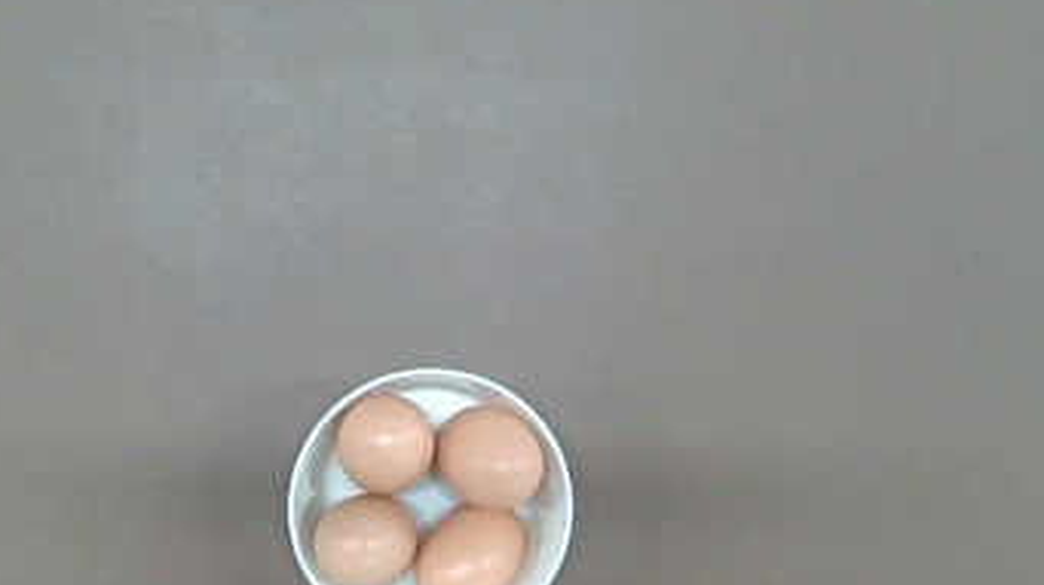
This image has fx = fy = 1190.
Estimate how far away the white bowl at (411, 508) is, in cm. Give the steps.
Real size: about 11.9 cm
Edge pixels: (289, 508), (570, 508)
Size in pixels = 570 - 289 = 281 px
Depth = focal length * real size / size in pixels = 1190 * 11.9 / 281 = 50.4 cm
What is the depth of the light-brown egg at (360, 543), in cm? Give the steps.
Real size: about 4.3 cm
Edge pixels: (313, 543), (414, 543)
Size in pixels = 414 - 313 = 101 px
Depth = focal length * real size / size in pixels = 1190 * 4.3 / 101 = 50.7 cm
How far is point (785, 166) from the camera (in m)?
0.522
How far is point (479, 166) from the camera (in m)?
0.523
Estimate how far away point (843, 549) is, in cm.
54.4
